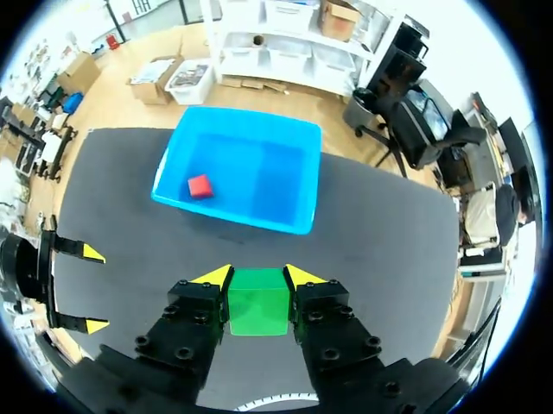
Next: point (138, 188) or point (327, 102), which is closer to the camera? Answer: Point (138, 188).
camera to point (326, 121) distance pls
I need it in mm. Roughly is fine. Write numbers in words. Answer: One thousand one hundred ninety-nine millimetres.
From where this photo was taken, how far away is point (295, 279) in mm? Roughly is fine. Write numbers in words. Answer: Ninety-four millimetres.
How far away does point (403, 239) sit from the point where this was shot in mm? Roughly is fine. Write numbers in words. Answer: Two hundred eighty-four millimetres.
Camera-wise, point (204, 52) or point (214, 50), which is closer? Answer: Point (214, 50).
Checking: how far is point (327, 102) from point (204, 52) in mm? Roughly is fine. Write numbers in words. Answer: One thousand four hundred seventy-one millimetres.
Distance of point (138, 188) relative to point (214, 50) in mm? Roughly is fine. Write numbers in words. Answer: One thousand two hundred forty-six millimetres.
